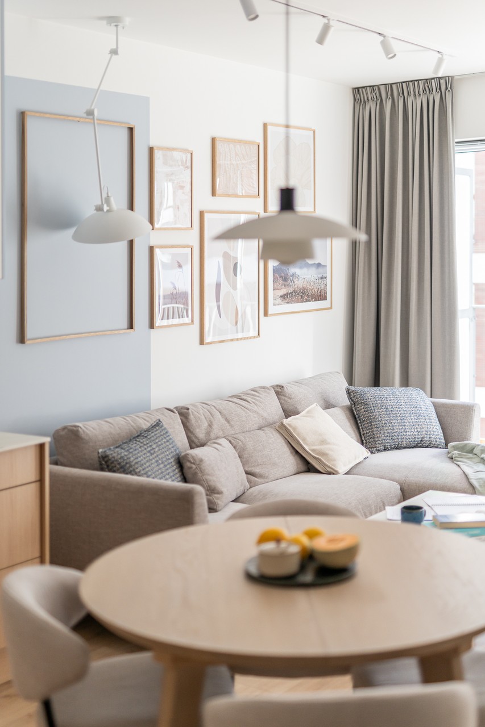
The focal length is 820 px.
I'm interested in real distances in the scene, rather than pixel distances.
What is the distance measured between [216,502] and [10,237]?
1.48 metres

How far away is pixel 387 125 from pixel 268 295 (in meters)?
1.55

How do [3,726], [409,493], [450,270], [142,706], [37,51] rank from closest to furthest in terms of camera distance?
[142,706]
[3,726]
[37,51]
[409,493]
[450,270]

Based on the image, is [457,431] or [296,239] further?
[457,431]

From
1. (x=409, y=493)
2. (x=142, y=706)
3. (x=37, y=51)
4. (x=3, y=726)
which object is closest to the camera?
(x=142, y=706)

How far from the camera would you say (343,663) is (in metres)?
1.58

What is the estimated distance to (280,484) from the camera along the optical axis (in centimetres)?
416

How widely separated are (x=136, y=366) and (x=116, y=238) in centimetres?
89

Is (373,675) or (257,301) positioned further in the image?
(257,301)

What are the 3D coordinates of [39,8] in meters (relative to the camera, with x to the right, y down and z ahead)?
(-0.86, -1.51, 3.50)

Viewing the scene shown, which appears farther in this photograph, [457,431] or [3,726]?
[457,431]

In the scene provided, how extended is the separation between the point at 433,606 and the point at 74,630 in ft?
6.80

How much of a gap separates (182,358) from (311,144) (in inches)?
72.3

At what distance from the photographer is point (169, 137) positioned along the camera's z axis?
4.35 m

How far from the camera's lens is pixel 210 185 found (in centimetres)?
464

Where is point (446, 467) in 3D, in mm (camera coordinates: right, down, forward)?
(1093, 557, 4426)

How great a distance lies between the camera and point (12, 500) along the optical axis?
3.14 metres

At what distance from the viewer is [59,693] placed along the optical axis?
1977 mm

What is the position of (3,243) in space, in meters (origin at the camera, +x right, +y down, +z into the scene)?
(-0.97, -0.48, 3.34)

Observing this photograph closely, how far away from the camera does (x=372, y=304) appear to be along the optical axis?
579 cm

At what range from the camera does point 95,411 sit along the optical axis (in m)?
4.04

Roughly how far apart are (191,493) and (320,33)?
2.21m

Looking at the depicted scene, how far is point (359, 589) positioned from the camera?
1893 mm
